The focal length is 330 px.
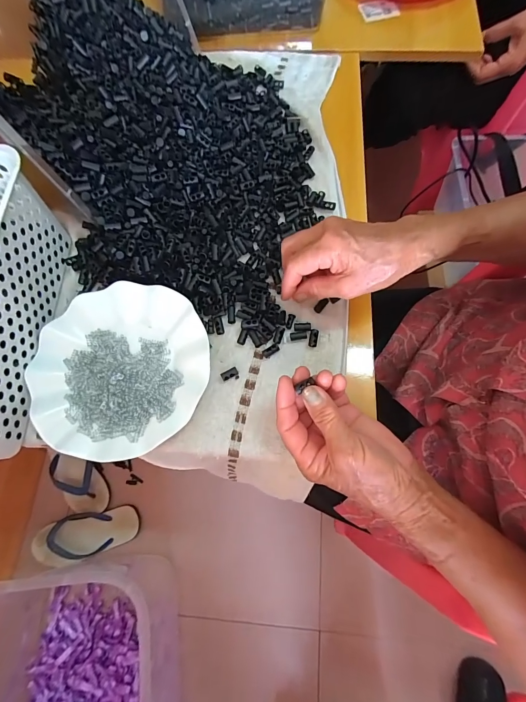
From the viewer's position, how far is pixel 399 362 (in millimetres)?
426

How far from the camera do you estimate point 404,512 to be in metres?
0.256

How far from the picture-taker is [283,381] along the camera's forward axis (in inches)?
11.18

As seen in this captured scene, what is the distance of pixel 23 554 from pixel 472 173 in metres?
1.270

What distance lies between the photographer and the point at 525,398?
0.266 metres

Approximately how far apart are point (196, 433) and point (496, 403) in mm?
275

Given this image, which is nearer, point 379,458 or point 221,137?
point 379,458

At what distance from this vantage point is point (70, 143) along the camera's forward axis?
1.138 ft

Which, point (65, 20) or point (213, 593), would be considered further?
point (213, 593)

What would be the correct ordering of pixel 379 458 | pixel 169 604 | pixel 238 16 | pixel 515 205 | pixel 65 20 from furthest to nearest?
pixel 169 604 → pixel 238 16 → pixel 65 20 → pixel 515 205 → pixel 379 458

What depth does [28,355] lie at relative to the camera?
1.108 feet

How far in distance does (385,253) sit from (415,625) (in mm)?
783

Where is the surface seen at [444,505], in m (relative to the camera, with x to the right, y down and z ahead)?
(0.146, 0.124, 0.263)

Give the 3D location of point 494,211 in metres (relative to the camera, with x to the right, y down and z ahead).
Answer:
(0.220, -0.133, 0.311)

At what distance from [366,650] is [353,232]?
0.804 m

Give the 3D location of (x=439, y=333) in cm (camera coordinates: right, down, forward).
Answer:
(21.5, -2.1, 39.9)

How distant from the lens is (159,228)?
0.378 meters

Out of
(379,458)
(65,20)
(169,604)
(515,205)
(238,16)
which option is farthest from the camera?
(169,604)

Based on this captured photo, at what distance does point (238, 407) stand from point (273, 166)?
0.304 metres

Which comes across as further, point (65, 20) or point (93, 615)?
point (93, 615)

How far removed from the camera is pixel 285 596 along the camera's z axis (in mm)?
709

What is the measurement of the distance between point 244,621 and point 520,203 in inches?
33.53

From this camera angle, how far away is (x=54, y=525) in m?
0.747
